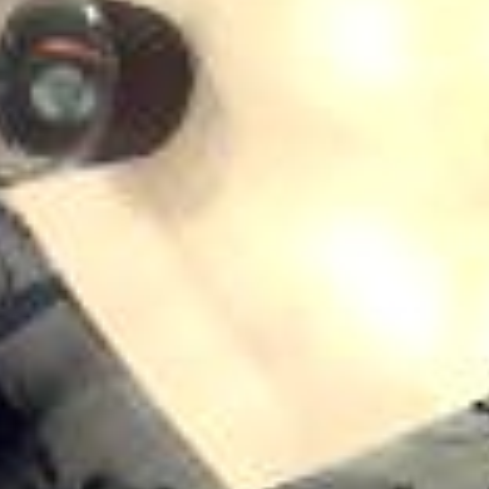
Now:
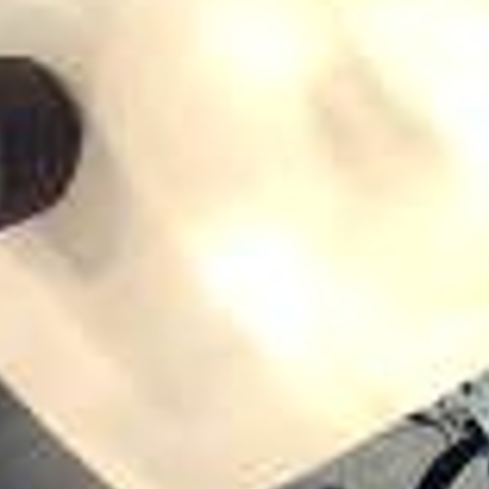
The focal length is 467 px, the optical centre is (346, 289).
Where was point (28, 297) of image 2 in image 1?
[128, 238]
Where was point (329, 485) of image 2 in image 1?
[398, 485]
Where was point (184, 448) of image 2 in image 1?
[272, 401]
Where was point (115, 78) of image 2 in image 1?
[228, 34]
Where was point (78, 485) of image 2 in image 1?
[156, 445]
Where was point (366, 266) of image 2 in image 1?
[462, 230]
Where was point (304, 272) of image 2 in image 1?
[399, 232]
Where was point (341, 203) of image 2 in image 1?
[441, 164]
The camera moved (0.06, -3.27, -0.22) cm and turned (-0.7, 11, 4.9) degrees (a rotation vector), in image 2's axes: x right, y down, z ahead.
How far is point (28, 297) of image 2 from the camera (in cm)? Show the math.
In image 1: (128, 238)
Lens distortion: too large to triangulate
Estimated depth ~ 33.5 cm
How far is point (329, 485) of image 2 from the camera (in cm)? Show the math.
In image 1: (398, 485)
Lens distortion: too large to triangulate
Estimated depth ~ 144.9 cm
